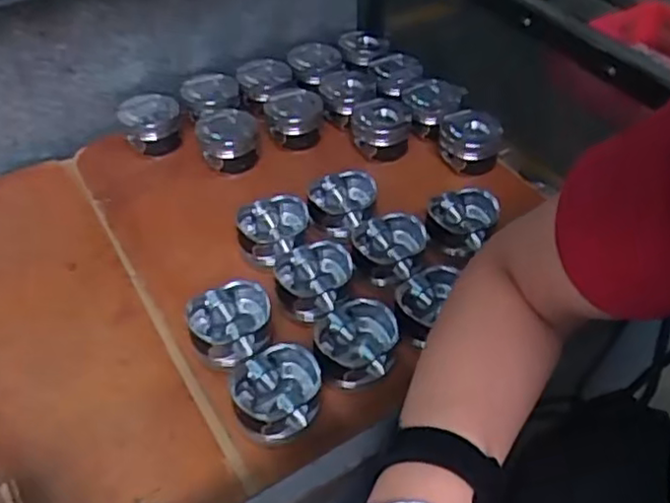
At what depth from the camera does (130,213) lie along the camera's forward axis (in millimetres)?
869

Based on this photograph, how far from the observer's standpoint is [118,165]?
0.893 m

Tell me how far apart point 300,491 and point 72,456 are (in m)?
0.326

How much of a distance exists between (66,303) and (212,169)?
0.264 m

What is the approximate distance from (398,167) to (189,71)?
1.096 feet

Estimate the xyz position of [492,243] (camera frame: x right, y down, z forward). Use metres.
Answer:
(0.101, -0.005, 0.425)

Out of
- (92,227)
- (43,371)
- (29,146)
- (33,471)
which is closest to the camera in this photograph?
(33,471)

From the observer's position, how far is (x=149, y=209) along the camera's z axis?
2.868 ft

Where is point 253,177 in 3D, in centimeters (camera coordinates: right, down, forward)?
(-11.2, -10.3, 91.9)

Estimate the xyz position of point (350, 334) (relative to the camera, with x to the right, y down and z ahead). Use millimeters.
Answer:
(16, 86, 686)

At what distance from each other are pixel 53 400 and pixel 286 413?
0.790 feet

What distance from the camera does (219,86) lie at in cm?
95.9

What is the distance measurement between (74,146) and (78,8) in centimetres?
19.0

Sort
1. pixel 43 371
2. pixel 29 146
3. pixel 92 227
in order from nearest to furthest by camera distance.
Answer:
pixel 43 371 < pixel 92 227 < pixel 29 146

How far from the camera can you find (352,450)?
402 mm

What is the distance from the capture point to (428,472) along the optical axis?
12.98 inches

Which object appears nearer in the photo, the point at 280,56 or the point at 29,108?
the point at 29,108

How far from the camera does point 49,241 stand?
2.573ft

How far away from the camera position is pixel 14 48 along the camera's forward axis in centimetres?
82.8

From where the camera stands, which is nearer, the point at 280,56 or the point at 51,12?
the point at 51,12

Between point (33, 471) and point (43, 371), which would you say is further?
point (43, 371)

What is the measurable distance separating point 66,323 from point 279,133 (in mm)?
377

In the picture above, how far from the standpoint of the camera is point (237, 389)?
0.634m
